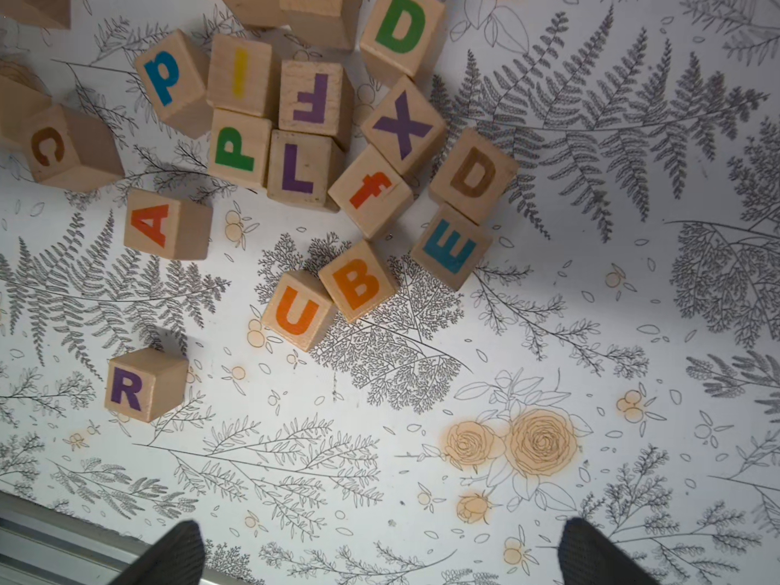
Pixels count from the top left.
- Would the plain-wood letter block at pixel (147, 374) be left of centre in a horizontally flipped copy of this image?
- no
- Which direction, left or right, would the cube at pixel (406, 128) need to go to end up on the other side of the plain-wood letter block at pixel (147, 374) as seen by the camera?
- left
